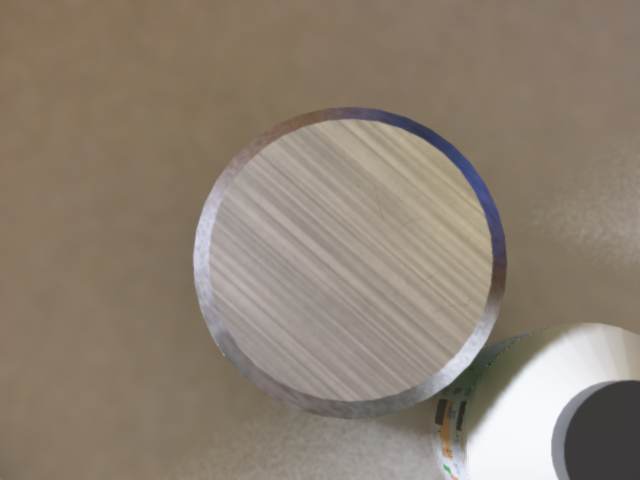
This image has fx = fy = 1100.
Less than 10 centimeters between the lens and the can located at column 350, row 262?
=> No.
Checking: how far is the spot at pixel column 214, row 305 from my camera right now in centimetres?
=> 25.5 centimeters.
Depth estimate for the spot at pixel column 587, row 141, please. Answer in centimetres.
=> 37.2 centimeters.
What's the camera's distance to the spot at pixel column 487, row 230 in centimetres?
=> 25.7 centimeters.
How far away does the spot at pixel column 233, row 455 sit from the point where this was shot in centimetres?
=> 35.8 centimeters.
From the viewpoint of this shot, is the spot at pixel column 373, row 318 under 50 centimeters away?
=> Yes.
